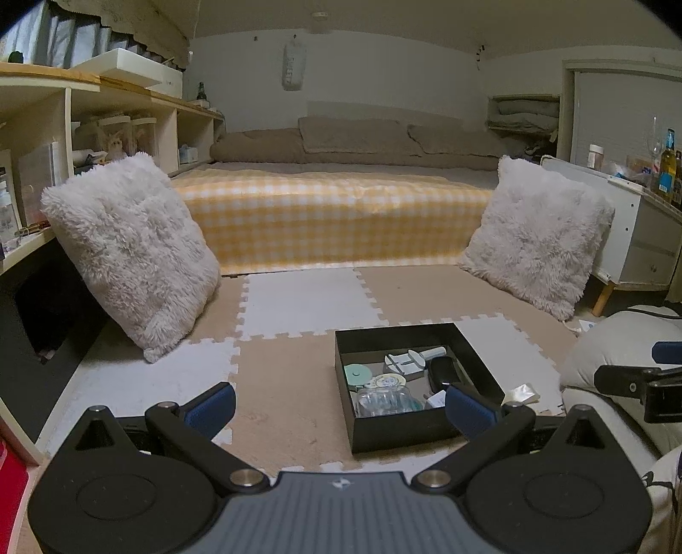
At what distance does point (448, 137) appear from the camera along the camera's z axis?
188.2 cm

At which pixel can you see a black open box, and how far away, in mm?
(475, 360), 429 mm

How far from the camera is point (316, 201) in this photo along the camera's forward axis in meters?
0.724

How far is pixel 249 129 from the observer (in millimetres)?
1810

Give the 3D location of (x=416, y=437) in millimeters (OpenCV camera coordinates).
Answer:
(94, 157, 362)

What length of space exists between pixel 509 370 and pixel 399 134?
1.877 m

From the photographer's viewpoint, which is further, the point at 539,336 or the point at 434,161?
the point at 434,161

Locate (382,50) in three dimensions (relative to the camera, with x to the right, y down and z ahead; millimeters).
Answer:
(293, -1821, 1657)

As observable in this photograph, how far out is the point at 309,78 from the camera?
1703mm

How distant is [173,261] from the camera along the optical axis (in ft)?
1.732

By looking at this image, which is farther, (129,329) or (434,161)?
(434,161)

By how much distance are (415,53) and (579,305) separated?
6.860 feet

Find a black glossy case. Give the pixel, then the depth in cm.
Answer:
[443,372], 45.1 cm

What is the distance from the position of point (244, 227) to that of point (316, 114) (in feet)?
5.136

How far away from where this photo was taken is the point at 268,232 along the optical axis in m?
0.755

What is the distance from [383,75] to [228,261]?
6.232 ft

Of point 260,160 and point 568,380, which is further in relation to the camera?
point 260,160

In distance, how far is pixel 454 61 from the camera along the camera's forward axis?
68.40 inches

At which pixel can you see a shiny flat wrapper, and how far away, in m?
(522, 393), 0.429 m

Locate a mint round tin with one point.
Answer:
(357,375)

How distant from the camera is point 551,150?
1.604 meters
